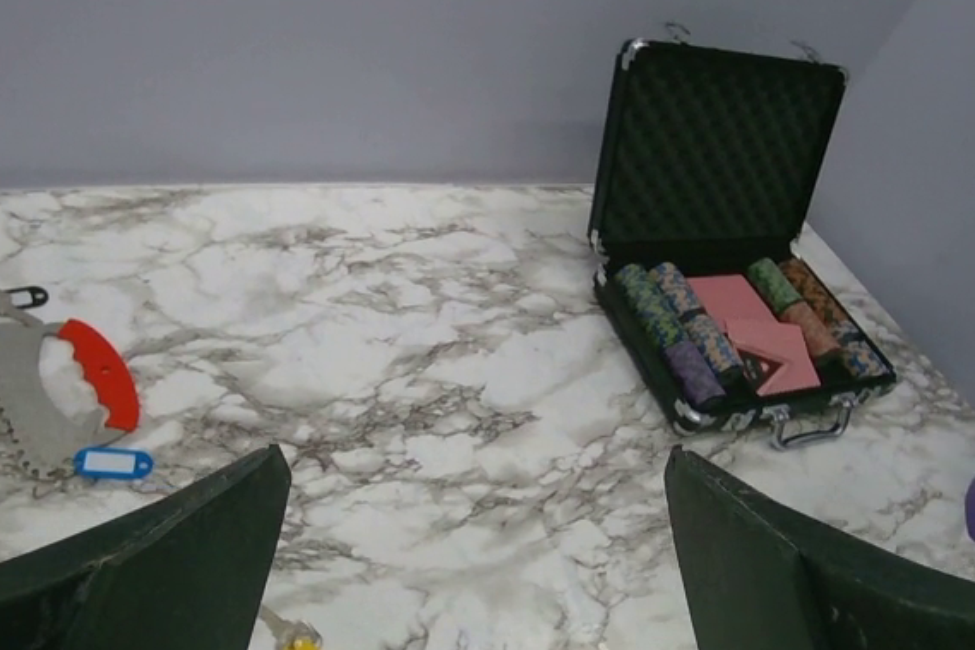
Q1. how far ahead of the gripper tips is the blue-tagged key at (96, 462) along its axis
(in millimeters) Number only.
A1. 171

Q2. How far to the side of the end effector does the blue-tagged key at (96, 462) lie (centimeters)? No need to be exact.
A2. left 27

